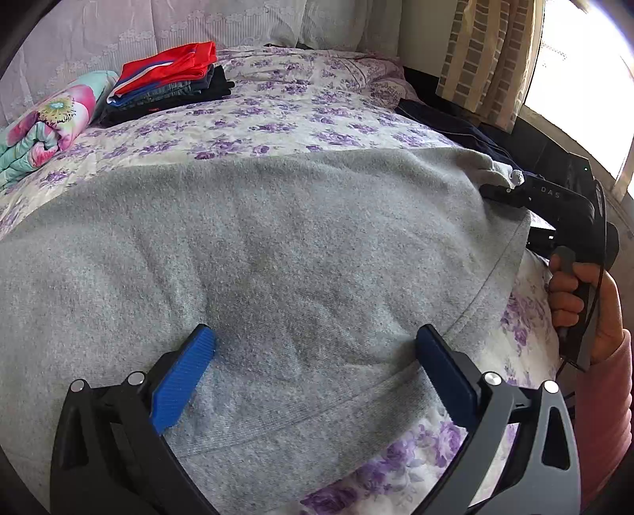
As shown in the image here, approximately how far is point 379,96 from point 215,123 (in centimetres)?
61.8

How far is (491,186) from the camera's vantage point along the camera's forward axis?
0.210 metres

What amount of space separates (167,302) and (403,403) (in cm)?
12.3

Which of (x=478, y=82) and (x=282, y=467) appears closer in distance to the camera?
(x=282, y=467)

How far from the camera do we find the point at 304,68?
55.0 centimetres

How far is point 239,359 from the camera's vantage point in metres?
0.097

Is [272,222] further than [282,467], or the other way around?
[272,222]

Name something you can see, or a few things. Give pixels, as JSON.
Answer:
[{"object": "rolled floral blanket", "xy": [44, 123]}]

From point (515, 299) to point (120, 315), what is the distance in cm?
27.3

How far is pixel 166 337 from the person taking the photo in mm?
96

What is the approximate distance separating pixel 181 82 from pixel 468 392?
58.9 centimetres

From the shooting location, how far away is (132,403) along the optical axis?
4.8 centimetres

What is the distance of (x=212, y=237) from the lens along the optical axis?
13.5 cm

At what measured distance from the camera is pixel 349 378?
0.313 ft

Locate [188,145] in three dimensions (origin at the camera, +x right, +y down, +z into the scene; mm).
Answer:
(-154, -140, 244)

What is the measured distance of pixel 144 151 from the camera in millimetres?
230

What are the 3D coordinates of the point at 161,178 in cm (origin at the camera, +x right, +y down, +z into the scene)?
(-11.2, -6.0, 14.5)
